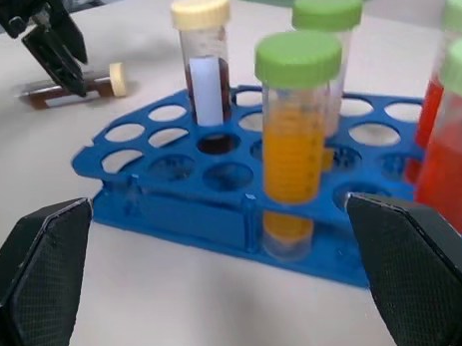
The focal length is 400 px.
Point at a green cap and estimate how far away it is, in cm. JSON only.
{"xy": [334, 12], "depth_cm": 19.1}
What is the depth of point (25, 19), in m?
0.346
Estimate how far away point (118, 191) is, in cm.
27.6
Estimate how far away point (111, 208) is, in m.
0.265
